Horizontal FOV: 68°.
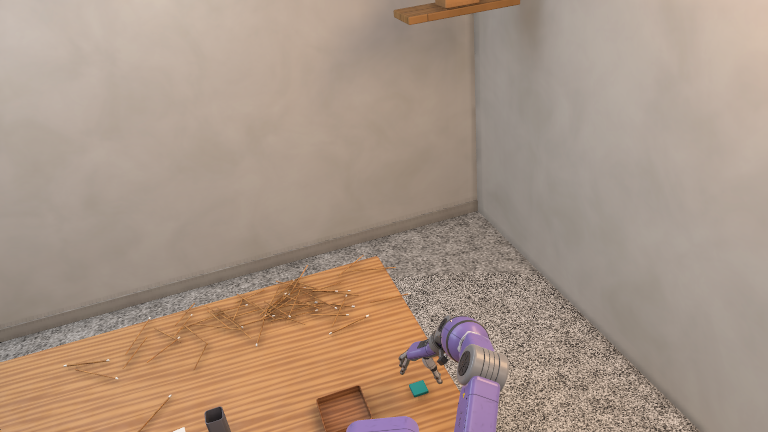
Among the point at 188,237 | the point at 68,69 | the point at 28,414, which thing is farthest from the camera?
the point at 188,237

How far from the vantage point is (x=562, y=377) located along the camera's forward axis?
2.64 meters

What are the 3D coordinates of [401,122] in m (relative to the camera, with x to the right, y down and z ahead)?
(0.106, -0.567, 3.452)

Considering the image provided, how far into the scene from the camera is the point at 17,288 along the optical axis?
3.16 metres

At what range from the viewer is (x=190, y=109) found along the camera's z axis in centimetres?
301.0

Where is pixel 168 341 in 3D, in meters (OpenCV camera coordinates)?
(-0.775, 0.452, 2.046)

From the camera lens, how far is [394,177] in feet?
11.87

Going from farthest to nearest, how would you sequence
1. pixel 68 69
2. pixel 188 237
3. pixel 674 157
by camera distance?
pixel 188 237, pixel 68 69, pixel 674 157

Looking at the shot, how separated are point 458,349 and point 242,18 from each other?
7.215 feet

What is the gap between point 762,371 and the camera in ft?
6.38

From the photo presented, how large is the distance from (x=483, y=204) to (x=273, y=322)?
2.12 meters

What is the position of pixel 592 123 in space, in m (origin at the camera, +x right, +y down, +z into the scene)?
(0.912, -0.405, 2.489)

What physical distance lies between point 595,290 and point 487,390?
1.79 meters

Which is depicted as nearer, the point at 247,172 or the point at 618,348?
the point at 618,348

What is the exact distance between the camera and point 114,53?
2.77 m

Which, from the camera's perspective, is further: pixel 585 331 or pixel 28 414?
pixel 585 331

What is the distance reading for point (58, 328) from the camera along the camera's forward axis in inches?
130.71

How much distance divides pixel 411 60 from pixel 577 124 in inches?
43.73

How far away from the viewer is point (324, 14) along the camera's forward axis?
118.38 inches

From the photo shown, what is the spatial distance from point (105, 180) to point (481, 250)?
2197 millimetres

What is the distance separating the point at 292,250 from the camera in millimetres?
3613

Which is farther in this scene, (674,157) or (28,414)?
(674,157)

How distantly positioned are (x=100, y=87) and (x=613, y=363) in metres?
2.82
